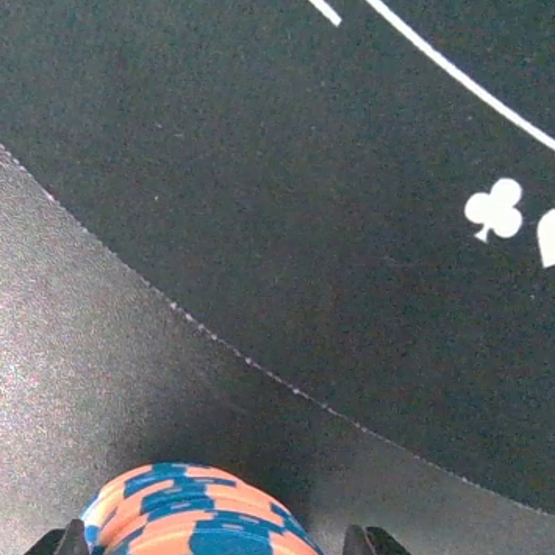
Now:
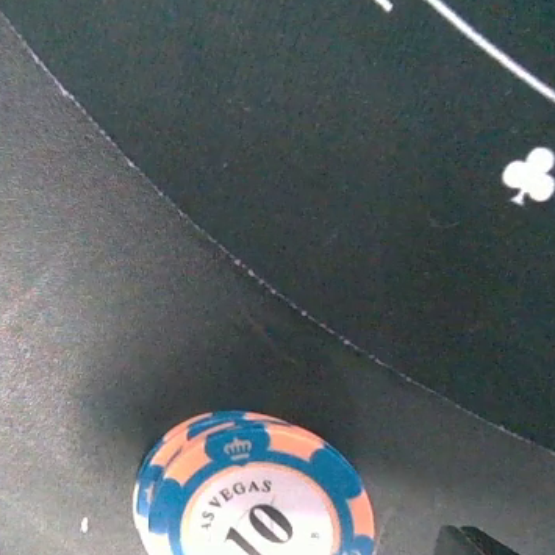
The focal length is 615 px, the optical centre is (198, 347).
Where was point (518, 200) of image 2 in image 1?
[481, 237]
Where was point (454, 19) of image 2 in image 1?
[410, 35]
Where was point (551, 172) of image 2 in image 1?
[517, 206]
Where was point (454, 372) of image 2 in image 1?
[413, 422]
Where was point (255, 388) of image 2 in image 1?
[198, 438]
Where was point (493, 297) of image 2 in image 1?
[454, 342]
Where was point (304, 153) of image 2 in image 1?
[245, 185]
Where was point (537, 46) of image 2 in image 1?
[502, 66]
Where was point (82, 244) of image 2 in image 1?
[0, 285]
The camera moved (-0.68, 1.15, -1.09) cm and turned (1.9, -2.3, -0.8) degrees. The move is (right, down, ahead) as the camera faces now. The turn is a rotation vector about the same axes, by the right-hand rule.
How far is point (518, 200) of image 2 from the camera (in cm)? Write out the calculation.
Match in image 1: (481, 237)
Lens distortion: small
Corrected for the turn = (481, 237) rotated by (-1.9, 2.3, 0.8) degrees = (511, 260)
Shift in y = 260 − 200 = 60 px
Pixels from centre = 260 − 347 = -87 px
Depth = (focal length × move down − pixels from centre × move ahead) / shift = (615 × 1.15 − (-87) × (-1.09)) / 60 = (707.25 − 94.83) / 60 = 612.42 / 60 = 10.2 cm
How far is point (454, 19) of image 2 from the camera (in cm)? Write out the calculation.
Match in image 1: (410, 35)
Lens distortion: small
Corrected for the turn = (410, 35) rotated by (-1.9, 2.3, 0.8) degrees = (439, 59)
Shift in y = 59 − 19 = 40 px
Pixels from centre = 59 − 347 = -288 px
Depth = (focal length × move down − pixels from centre × move ahead) / shift = (615 × 1.15 − (-288) × (-1.09)) / 40 = (707.25 − 313.92) / 40 = 393.33 / 40 = 9.8 cm
